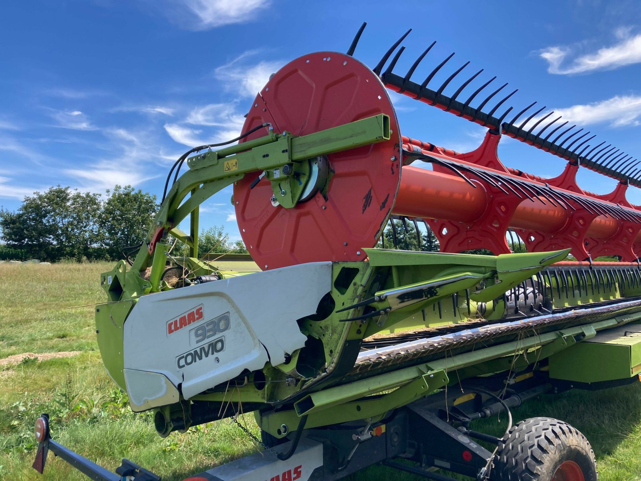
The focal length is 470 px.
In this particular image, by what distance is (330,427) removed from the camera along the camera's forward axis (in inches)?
107

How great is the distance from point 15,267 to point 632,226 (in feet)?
75.3

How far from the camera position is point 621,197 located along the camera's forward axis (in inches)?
293

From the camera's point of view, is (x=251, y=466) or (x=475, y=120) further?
(x=475, y=120)

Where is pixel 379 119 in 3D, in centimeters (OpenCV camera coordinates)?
(28, -58, 228)

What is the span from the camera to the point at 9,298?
1470 cm

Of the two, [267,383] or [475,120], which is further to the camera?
[475,120]

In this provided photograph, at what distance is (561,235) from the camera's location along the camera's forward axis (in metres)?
5.43

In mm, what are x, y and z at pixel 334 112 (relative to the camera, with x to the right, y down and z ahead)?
(78, -706, 2594)

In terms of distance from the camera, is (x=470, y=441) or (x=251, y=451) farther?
(x=251, y=451)

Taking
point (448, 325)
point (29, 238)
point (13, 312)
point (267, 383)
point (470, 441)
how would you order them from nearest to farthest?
point (267, 383) < point (470, 441) < point (448, 325) < point (13, 312) < point (29, 238)

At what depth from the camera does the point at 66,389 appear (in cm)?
526

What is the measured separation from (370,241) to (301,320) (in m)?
0.57

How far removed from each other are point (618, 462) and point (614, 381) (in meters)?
0.64

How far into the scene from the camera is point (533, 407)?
5.09 m

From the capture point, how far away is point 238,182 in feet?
10.1

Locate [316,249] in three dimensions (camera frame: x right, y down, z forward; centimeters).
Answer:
(-2, 5, 268)

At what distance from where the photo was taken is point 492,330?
2873 mm

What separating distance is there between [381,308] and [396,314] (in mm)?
145

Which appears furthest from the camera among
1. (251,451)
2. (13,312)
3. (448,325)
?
(13,312)

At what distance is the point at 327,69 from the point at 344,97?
0.22m

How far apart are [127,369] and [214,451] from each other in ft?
5.27

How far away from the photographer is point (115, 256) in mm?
37969
